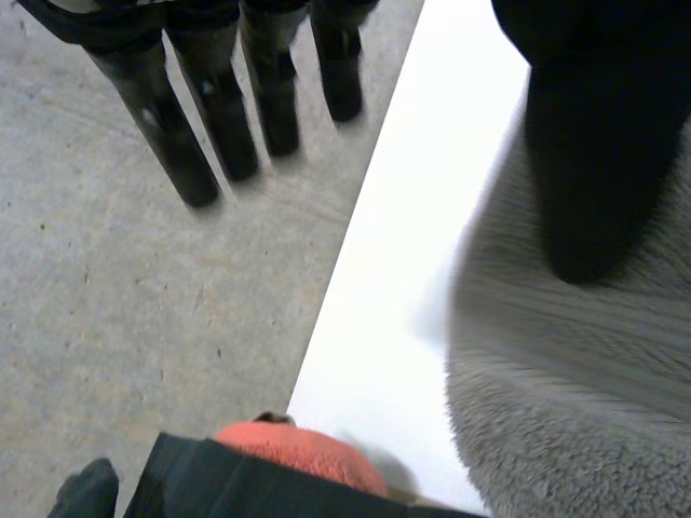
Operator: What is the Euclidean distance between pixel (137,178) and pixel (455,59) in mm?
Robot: 360 mm
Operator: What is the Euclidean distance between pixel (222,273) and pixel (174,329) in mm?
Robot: 83 mm
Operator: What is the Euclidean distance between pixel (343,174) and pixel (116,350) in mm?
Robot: 340 mm
